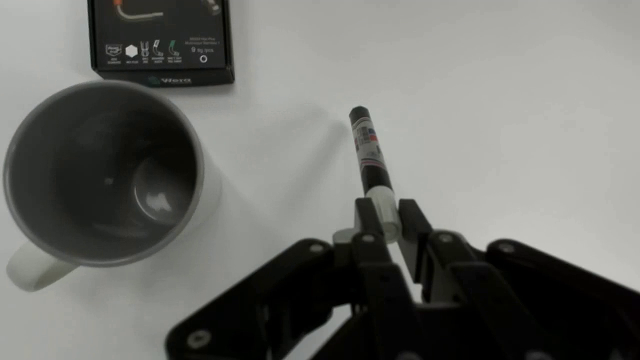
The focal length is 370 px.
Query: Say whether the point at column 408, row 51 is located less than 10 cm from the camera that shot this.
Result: no
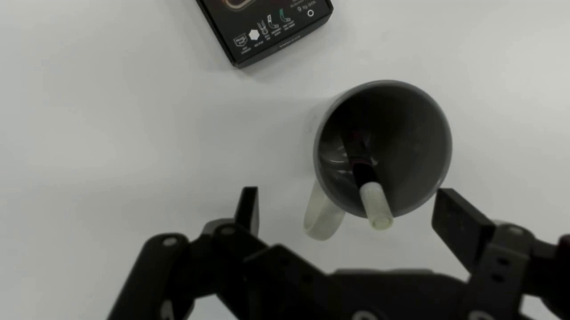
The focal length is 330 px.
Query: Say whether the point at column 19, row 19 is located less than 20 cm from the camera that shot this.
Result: no
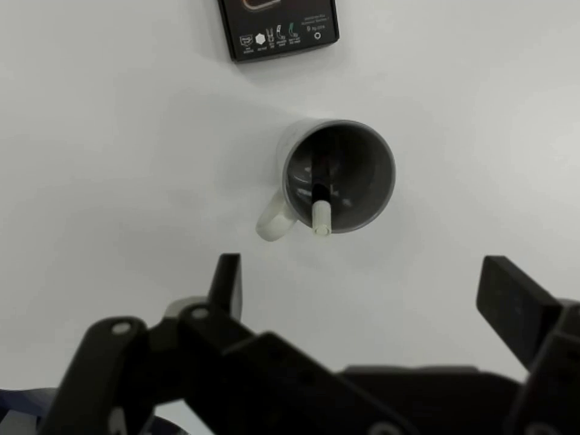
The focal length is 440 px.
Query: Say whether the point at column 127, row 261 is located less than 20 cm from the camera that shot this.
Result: no
